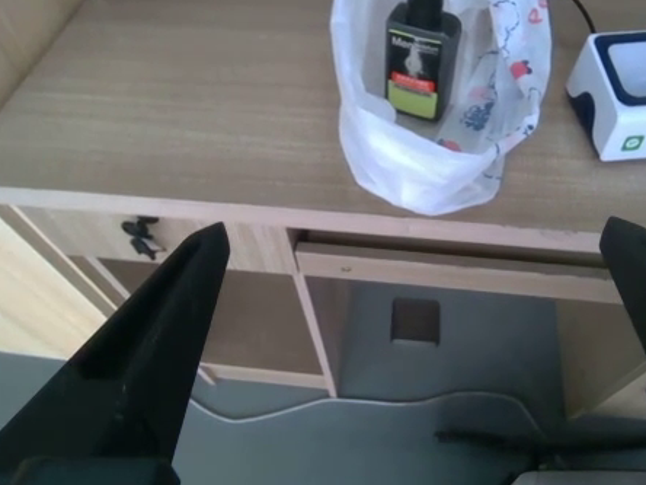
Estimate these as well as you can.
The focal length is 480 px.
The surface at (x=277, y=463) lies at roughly 1.008 m from the camera.
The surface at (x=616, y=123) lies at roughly 0.418 m from the camera.
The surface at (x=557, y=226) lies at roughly 0.415 m from the camera.
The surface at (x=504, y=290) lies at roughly 0.553 m from the camera.
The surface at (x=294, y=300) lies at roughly 1.044 m from the camera.
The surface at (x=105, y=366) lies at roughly 0.091 m from the camera.
